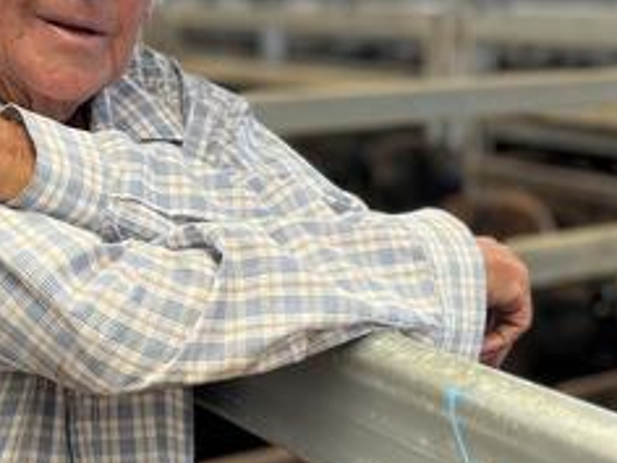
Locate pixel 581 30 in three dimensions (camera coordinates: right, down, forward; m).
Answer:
(1.44, -1.06, 6.75)

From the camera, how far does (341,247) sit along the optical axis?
3.73ft

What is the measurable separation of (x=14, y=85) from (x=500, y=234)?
3.85 m

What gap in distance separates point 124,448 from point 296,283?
26 cm

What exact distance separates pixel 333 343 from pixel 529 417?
23 cm

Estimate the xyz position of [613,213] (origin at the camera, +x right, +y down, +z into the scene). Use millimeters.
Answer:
(1665, -104, 7092)

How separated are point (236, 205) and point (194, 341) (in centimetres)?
25

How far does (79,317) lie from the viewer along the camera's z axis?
100 cm

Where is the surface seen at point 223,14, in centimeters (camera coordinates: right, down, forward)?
(-61, -157, 921)

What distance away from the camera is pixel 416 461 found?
93 centimetres

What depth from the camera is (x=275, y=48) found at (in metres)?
8.91

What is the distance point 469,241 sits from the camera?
121cm

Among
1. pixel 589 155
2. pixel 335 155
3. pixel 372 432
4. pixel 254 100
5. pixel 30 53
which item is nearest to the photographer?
pixel 372 432

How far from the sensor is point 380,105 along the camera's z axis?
2.73 m

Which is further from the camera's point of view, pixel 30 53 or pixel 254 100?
pixel 254 100

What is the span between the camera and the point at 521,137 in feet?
25.6

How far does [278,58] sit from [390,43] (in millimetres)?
2394

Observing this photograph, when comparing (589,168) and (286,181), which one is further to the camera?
(589,168)

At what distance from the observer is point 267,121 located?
2.43 meters

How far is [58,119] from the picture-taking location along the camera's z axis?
1342 mm

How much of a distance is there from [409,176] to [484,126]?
6.35 ft

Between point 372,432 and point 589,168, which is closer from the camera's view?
point 372,432

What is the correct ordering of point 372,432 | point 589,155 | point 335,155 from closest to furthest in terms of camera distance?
point 372,432, point 335,155, point 589,155
